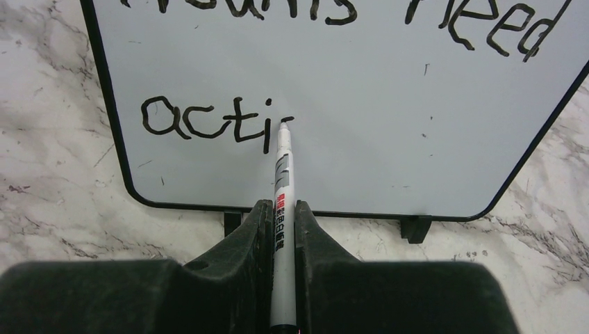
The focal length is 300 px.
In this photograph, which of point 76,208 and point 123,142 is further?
point 76,208

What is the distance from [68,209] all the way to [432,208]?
0.299 metres

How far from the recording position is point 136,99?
0.182m

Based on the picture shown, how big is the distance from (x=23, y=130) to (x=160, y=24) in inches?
7.27

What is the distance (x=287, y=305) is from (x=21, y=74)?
12.44 inches

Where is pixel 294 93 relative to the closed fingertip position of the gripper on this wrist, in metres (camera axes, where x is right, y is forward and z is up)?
(0.004, 0.039, 0.066)

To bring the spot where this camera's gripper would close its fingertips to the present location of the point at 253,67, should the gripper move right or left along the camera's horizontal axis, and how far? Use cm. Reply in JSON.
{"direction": "left", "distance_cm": 2.0}

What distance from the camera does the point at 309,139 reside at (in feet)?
0.686

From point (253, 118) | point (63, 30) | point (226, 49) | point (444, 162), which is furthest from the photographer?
point (63, 30)

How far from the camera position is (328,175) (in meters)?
0.229

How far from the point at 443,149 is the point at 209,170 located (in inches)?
6.80

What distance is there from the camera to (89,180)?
246 mm

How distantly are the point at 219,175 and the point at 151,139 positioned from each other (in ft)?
0.171

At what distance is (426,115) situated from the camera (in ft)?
0.669

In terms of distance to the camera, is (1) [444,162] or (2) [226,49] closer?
(2) [226,49]

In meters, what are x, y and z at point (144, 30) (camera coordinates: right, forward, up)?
(-0.082, 0.159, 0.074)

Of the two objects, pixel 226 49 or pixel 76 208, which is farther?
pixel 76 208

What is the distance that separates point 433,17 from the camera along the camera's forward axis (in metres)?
0.166

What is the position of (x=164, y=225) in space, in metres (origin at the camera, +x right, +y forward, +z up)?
(-0.108, 0.247, -0.046)

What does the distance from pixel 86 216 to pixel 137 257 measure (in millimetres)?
52

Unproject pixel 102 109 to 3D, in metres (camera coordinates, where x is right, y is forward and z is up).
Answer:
(-0.173, 0.265, 0.053)

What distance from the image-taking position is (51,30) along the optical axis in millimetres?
279

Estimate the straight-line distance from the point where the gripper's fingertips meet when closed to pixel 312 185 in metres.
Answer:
0.086

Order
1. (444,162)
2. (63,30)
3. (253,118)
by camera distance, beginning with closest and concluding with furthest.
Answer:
(253,118)
(444,162)
(63,30)

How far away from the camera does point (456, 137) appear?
216 mm

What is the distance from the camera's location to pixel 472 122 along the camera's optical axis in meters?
0.209

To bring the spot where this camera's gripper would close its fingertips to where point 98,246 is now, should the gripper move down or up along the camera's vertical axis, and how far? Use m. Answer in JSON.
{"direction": "down", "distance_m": 0.041}
